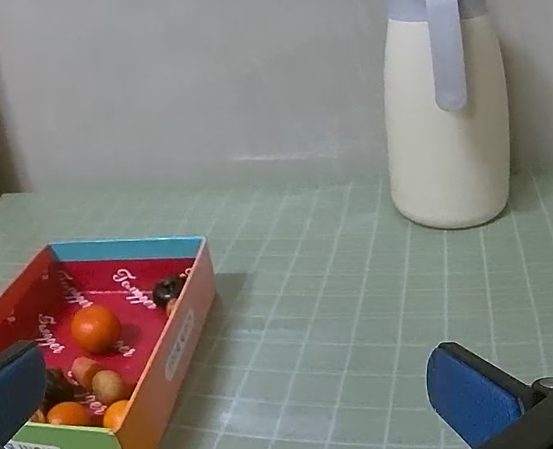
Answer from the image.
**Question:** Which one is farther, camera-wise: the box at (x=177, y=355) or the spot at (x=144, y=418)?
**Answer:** The box at (x=177, y=355).

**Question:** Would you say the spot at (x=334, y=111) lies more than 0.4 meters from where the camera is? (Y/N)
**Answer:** Y.

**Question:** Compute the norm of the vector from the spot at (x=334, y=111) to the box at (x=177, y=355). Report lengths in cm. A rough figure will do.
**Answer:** Approximately 41 centimeters.

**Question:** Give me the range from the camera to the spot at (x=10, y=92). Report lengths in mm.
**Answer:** Approximately 829 millimeters.

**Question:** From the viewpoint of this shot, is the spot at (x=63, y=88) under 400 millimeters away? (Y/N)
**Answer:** N.

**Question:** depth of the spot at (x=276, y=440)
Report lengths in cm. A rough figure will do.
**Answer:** Approximately 37 centimeters.

